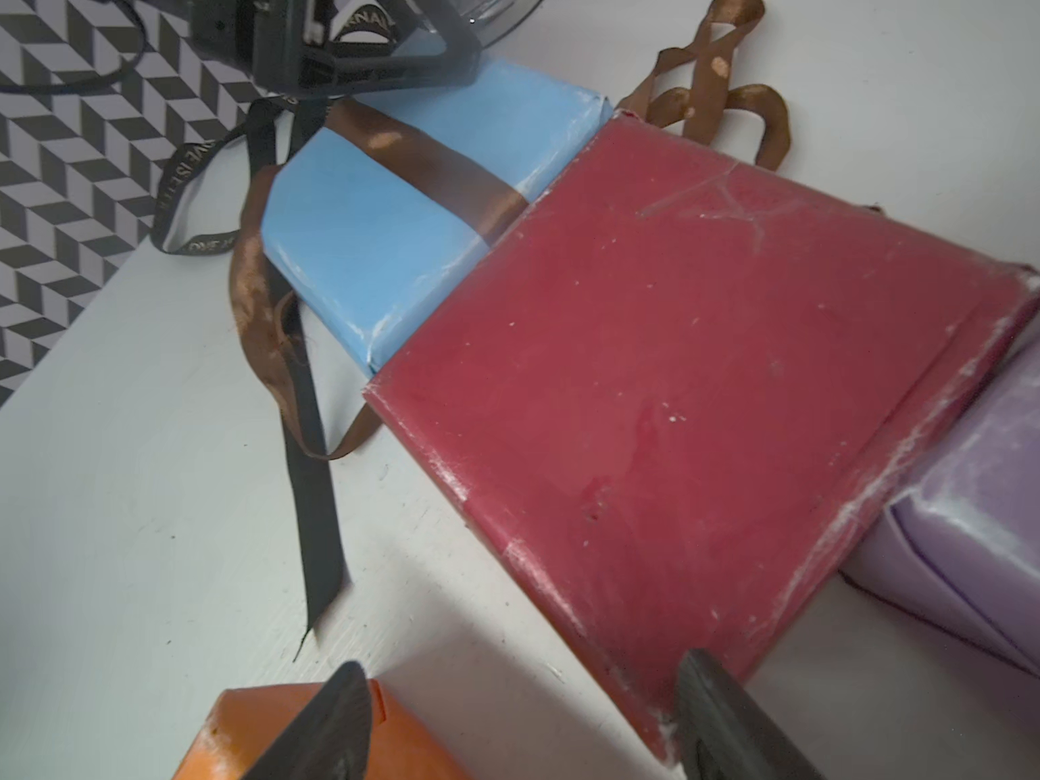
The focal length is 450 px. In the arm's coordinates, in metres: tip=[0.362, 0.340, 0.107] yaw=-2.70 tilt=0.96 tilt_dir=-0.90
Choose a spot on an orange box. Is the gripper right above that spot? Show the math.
Orange box: at (430, 763)
Going straight down, the gripper lands at: (580, 671)
Gap right in the image ≈ -0.053 m
Gap up in the image ≈ -0.027 m
Image right, in the arm's axes = (cos(yaw), sin(yaw)) = (cos(-2.70), sin(-2.70)) = (-0.904, -0.427)
Image up, in the arm's axes = (-sin(yaw), cos(yaw)) = (0.427, -0.904)
Move = gap right × image right + gap up × image up = -0.053 × (-0.904, -0.427) + (-0.027) × (0.427, -0.904) = (0.036, 0.047) m
New position = tip + move = (0.362, 0.340) + (0.036, 0.047) = (0.398, 0.387) m
Length of the move = √(0.036² + 0.047²) = 0.059 m
Lined up (within 0.02 m)? 0.059 ≥ 0.02, so no
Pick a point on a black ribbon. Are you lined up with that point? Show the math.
Black ribbon: at (312, 489)
Going straight down, the gripper lands at: (580, 671)
Gap right in the image ≈ -0.141 m
Gap up in the image ≈ 0.081 m
Image right, in the arm's axes = (cos(yaw), sin(yaw)) = (cos(-2.70), sin(-2.70)) = (-0.904, -0.427)
Image up, in the arm's axes = (-sin(yaw), cos(yaw)) = (0.427, -0.904)
Move = gap right × image right + gap up × image up = -0.141 × (-0.904, -0.427) + 0.081 × (0.427, -0.904) = (0.162, -0.013) m
New position = tip + move = (0.362, 0.340) + (0.162, -0.013) = (0.524, 0.327) m
Length of the move = √(0.162² + (-0.013)²) = 0.163 m
Lined up (within 0.02 m)? 0.163 ≥ 0.02, so no
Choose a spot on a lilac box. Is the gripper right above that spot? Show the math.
Lilac box: at (1022, 489)
Going straight down, the gripper lands at: (580, 671)
Gap right in the image ≈ 0.103 m
Gap up in the image ≈ 0.032 m
Image right, in the arm's axes = (cos(yaw), sin(yaw)) = (cos(-2.70), sin(-2.70)) = (-0.904, -0.427)
Image up, in the arm's axes = (-sin(yaw), cos(yaw)) = (0.427, -0.904)
Move = gap right × image right + gap up × image up = 0.103 × (-0.904, -0.427) + 0.032 × (0.427, -0.904) = (-0.079, -0.073) m
New position = tip + move = (0.362, 0.340) + (-0.079, -0.073) = (0.283, 0.267) m
Length of the move = √((-0.079)² + (-0.073)²) = 0.108 m
Lined up (within 0.02 m)? 0.108 ≥ 0.02, so no
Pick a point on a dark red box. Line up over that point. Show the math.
Dark red box: at (690, 391)
Going straight down, the gripper lands at: (580, 671)
Gap right in the image ≈ 0.047 m
Gap up in the image ≈ 0.065 m
Image right, in the arm's axes = (cos(yaw), sin(yaw)) = (cos(-2.70), sin(-2.70)) = (-0.904, -0.427)
Image up, in the arm's axes = (-sin(yaw), cos(yaw)) = (0.427, -0.904)
Move = gap right × image right + gap up × image up = 0.047 × (-0.904, -0.427) + 0.065 × (0.427, -0.904) = (-0.015, -0.079) m
New position = tip + move = (0.362, 0.340) + (-0.015, -0.079) = (0.347, 0.261) m
Length of the move = √((-0.015)² + (-0.079)²) = 0.080 m
Already lined up (within 0.02 m)? 0.080 ≥ 0.02, so no
